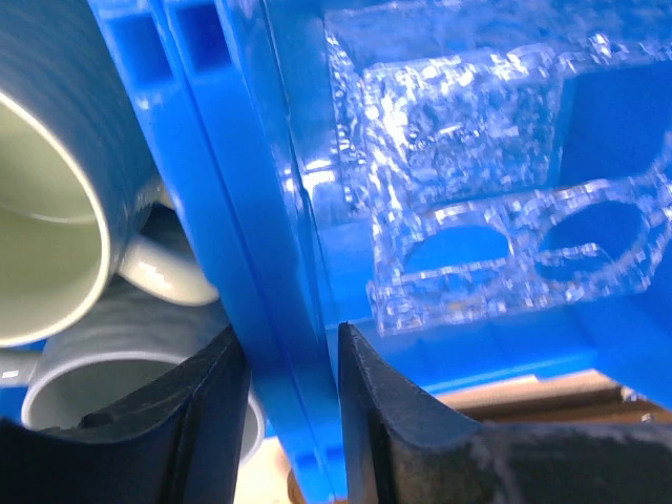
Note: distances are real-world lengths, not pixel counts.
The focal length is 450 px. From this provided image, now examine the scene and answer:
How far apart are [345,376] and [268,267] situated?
3.9 centimetres

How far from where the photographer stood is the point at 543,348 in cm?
24.0

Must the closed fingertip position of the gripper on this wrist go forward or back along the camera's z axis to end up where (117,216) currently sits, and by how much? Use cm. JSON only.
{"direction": "back", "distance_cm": 2.6}

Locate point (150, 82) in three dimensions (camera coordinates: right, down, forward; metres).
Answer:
(-0.034, -0.031, 0.081)

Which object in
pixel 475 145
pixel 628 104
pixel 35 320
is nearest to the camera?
pixel 35 320

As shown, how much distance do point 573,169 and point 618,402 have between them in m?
0.220

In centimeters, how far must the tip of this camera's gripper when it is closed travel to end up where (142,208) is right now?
6.2

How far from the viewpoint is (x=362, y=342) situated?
0.119 metres

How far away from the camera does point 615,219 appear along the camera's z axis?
0.192 m

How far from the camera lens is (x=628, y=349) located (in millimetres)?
213

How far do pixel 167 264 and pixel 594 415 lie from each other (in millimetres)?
324

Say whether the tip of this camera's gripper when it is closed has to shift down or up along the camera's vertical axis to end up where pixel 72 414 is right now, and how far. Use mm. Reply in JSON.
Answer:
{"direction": "down", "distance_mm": 40}

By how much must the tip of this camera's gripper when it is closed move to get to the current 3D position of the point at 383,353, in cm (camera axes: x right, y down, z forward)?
(3.9, 3.0, 9.8)

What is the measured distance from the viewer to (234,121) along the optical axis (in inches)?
3.50

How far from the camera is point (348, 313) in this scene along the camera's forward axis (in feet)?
0.848

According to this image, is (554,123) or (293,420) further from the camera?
(554,123)

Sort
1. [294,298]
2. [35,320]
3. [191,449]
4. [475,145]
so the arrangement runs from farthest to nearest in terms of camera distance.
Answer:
[475,145]
[35,320]
[294,298]
[191,449]

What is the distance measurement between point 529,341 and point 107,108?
0.222m

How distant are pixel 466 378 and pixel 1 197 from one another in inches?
9.06

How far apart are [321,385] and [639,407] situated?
12.19 inches

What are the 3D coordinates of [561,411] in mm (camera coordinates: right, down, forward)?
(165, 117, 337)

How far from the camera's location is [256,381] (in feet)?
0.421

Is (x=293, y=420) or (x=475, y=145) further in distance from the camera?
(x=475, y=145)

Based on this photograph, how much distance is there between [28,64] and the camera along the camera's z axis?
103mm

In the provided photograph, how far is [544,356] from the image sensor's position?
237 mm

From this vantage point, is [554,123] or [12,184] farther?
[554,123]

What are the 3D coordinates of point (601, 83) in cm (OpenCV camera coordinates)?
(10.6, -6.8, 18.5)
